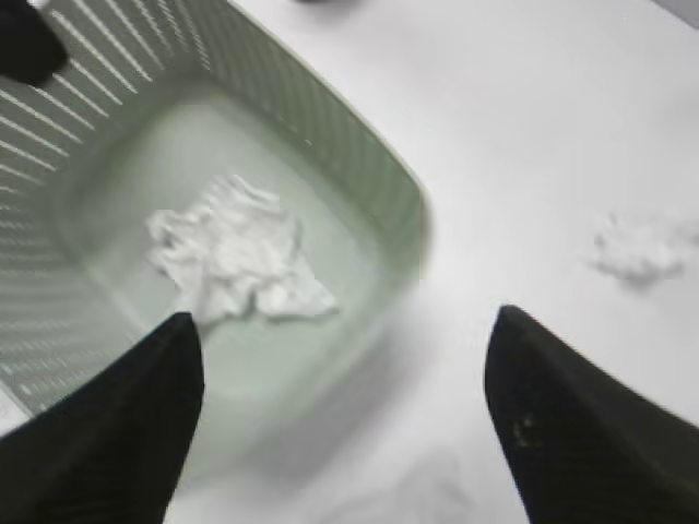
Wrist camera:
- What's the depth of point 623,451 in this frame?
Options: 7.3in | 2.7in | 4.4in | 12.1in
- 2.7in
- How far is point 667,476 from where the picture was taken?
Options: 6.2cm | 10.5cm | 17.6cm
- 6.2cm
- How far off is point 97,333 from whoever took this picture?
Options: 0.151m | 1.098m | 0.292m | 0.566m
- 0.292m
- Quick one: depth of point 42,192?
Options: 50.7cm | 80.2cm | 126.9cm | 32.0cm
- 32.0cm
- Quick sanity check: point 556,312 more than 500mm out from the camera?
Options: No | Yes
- No
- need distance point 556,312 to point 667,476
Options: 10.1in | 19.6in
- 10.1in
